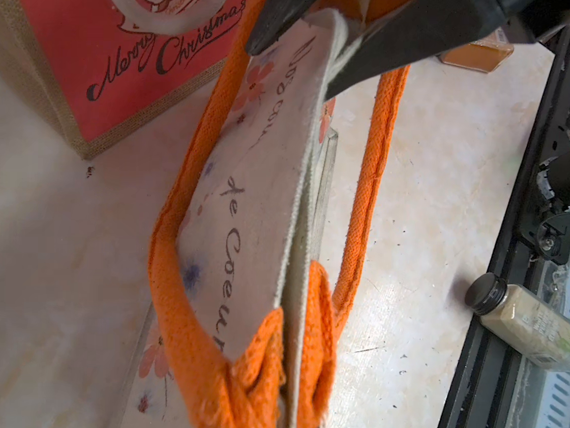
Operator: How much distance separates the camera from the surface at x=480, y=350?
Robot: 37.0 centimetres
Operator: Find the real distance, not the image one, between the surface at x=102, y=325 and the surface at x=30, y=206.
Robot: 12.3 centimetres
Operator: is the surface at x=437, y=238 behind the surface at x=63, y=401 depth-wise
Robot: Yes
Operator: Camera distance of the surface at x=30, y=206?
Robot: 30.1 centimetres
